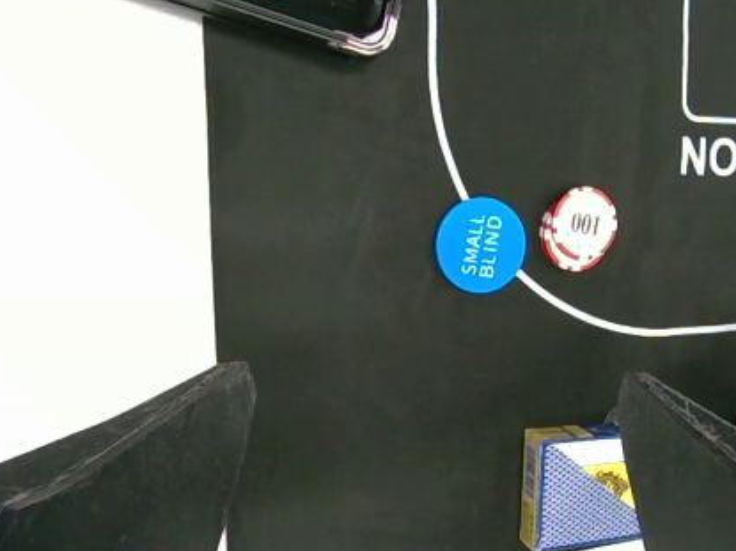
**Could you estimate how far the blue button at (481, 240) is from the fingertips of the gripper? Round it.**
About 22 cm

